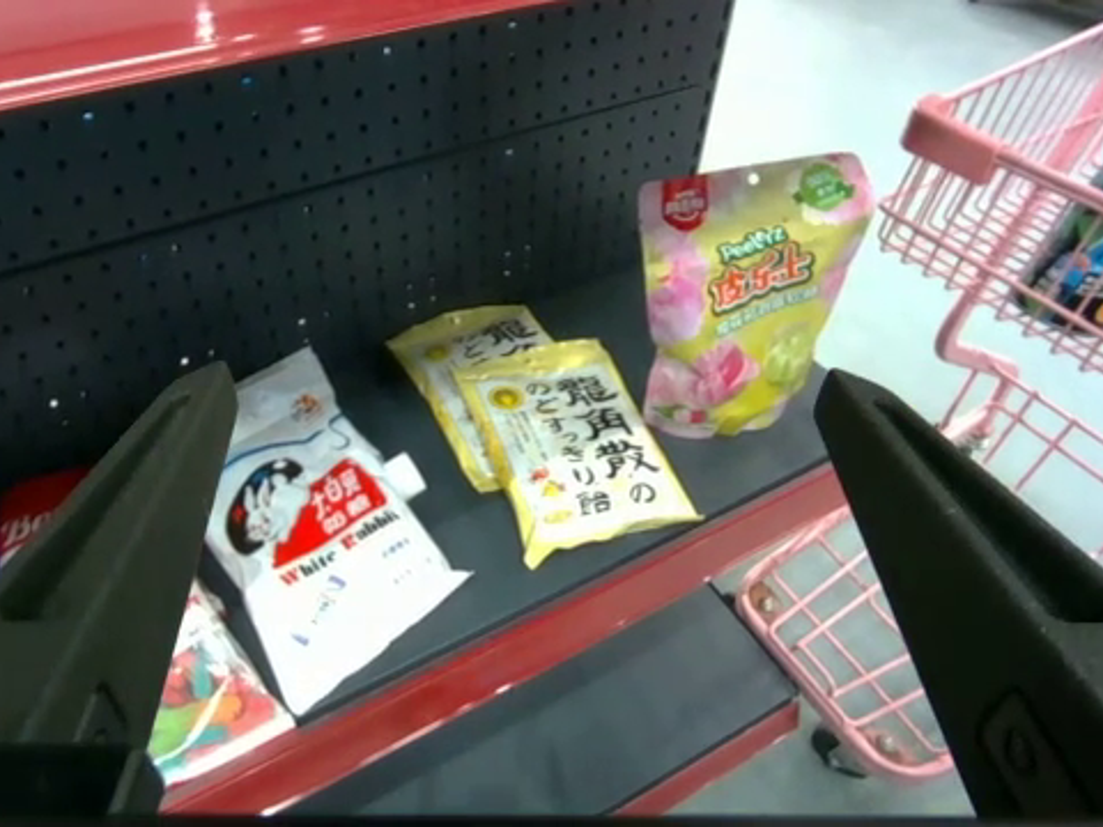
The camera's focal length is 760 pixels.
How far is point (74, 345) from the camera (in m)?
0.531
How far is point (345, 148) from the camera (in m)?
0.537
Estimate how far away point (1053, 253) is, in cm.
50.9
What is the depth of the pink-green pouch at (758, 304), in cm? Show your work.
Real size ≈ 19.8 cm
Edge pixels: (755, 166), (762, 428)
Size in pixels = sqrt((762 - 755)^2 + (428 - 166)^2) = 262 px
Depth = focal length * real size / size in pixels = 760 * 19.8 / 262 = 57.4 cm
